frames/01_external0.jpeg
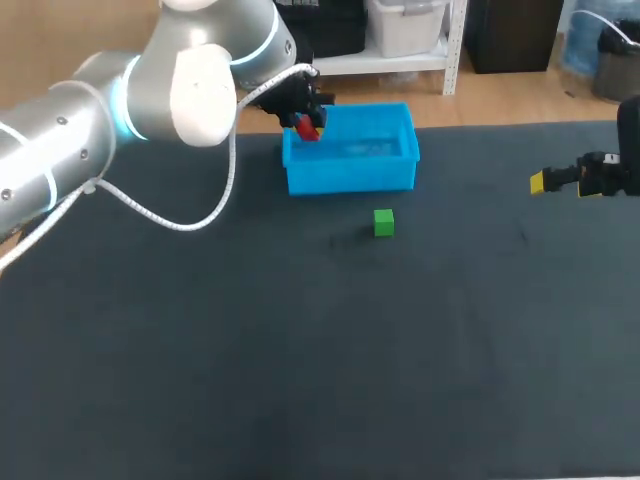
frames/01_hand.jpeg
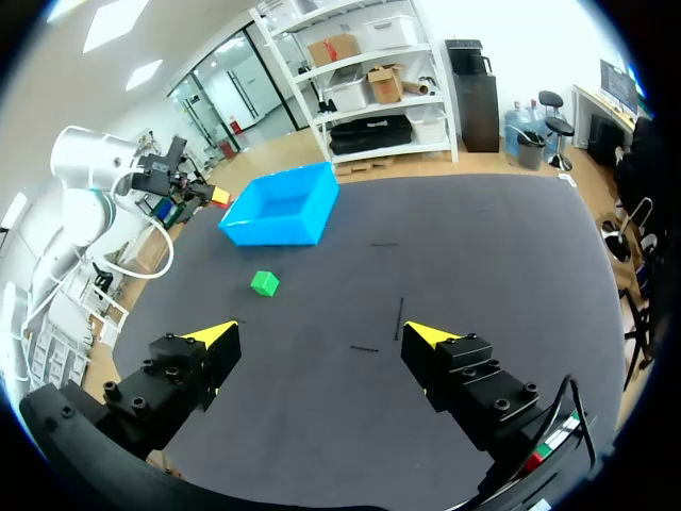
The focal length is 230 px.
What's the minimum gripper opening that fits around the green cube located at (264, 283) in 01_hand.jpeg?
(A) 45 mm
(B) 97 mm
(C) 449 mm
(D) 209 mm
(A)
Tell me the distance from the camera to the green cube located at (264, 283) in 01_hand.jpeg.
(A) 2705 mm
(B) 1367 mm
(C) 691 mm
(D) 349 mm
(D)
